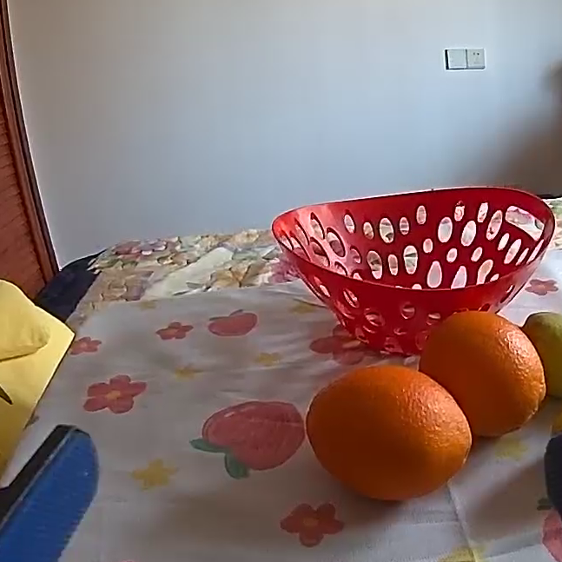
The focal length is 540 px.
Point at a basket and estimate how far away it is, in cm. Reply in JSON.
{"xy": [415, 257], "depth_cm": 55.7}
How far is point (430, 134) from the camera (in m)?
2.175
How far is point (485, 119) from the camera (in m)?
2.152
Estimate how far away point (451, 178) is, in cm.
225.8
